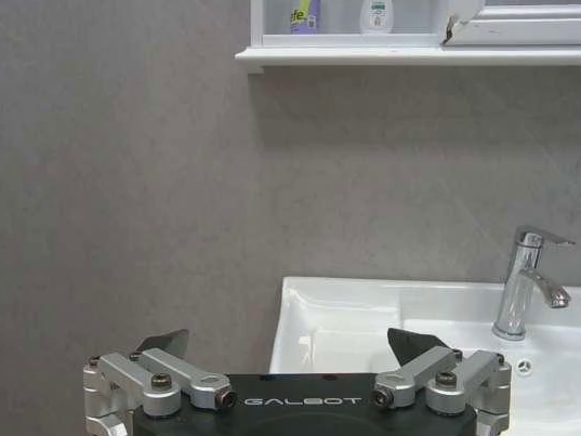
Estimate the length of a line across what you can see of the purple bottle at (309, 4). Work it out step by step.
Real size ≈ 4.0 cm
Edges: (292, 4), (319, 4)
Apparent size = 319 - 292 = 27 px
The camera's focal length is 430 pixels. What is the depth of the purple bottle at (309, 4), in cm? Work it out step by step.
Depth = focal length * real size / apparent size = 430 * 4.0 / 27 = 63.7 cm
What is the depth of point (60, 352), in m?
0.91
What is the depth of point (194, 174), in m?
0.79
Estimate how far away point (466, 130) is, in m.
0.72
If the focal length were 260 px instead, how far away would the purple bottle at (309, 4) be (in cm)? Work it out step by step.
Depth = focal length * real size / apparent size = 260 * 4.0 / 27 = 38.5 cm
